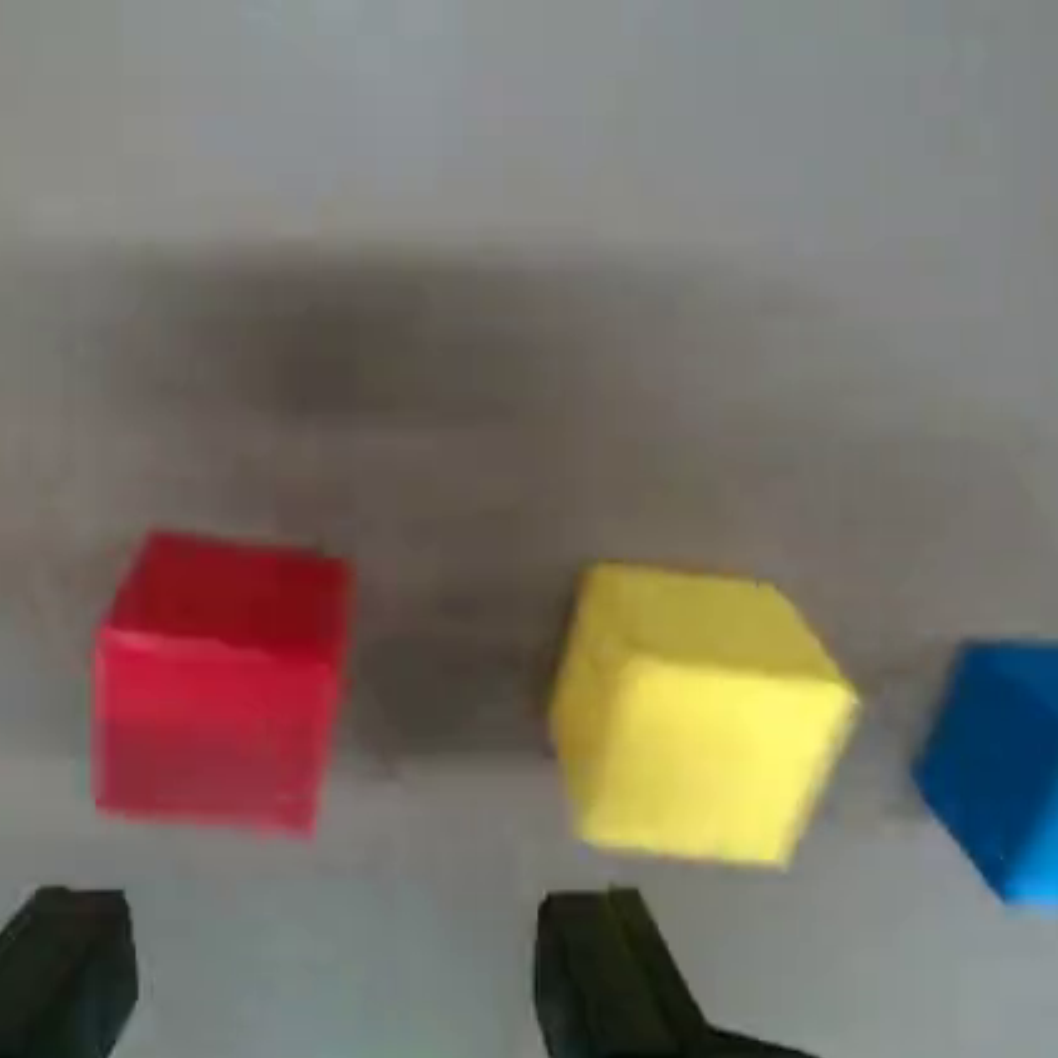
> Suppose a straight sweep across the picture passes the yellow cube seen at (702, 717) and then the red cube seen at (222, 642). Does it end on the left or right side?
left
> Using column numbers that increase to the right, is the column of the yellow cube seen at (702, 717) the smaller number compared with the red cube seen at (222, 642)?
no
